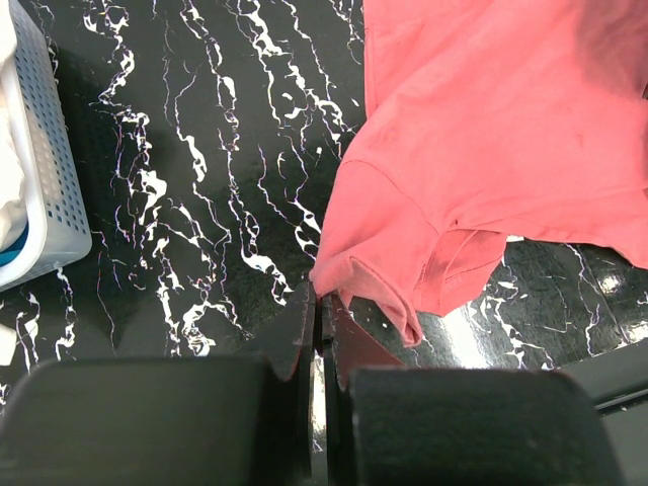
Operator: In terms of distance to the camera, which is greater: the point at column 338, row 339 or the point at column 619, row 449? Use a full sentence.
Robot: Comparing the point at column 338, row 339 with the point at column 619, row 449, the object at greater depth is the point at column 619, row 449.
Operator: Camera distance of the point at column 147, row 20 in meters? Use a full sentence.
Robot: Relative to the camera, the point at column 147, row 20 sits at a depth of 0.436 m.
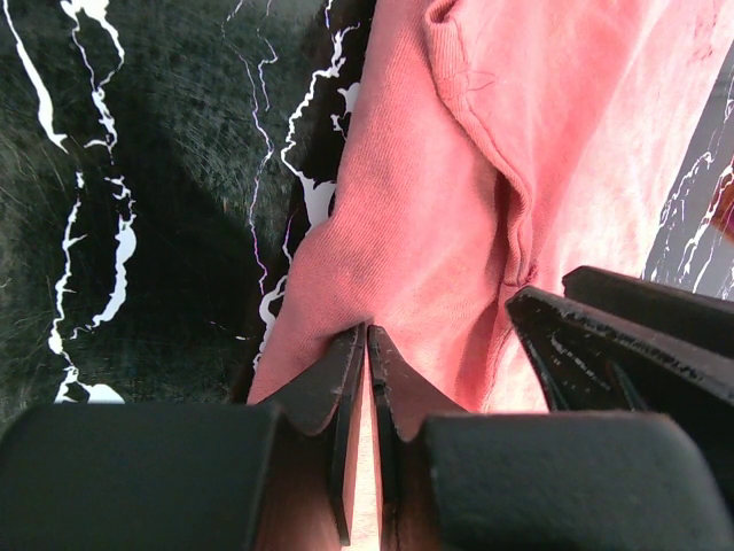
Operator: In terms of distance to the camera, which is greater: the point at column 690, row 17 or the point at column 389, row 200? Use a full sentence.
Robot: Comparing the point at column 690, row 17 with the point at column 389, row 200, the object at greater depth is the point at column 690, row 17.
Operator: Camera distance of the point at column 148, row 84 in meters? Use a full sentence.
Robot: Relative to the camera, the point at column 148, row 84 sits at a depth of 0.096 m.
